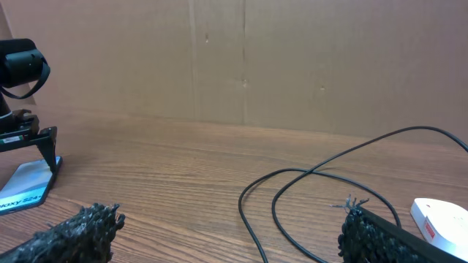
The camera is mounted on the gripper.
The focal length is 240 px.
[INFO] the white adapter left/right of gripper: right
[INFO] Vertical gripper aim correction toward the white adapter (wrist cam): down
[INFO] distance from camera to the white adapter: 30 centimetres
